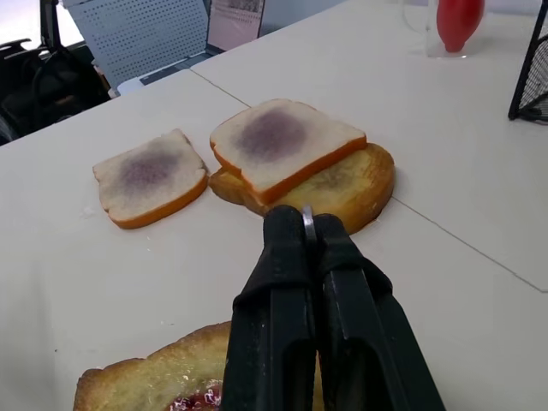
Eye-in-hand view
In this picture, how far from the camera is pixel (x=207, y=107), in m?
0.484m.

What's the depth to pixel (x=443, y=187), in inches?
10.8in.

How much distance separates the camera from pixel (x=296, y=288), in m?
0.065m.

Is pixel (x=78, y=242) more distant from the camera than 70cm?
No.

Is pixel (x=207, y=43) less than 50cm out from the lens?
No.

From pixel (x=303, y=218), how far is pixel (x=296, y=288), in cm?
3.3cm.

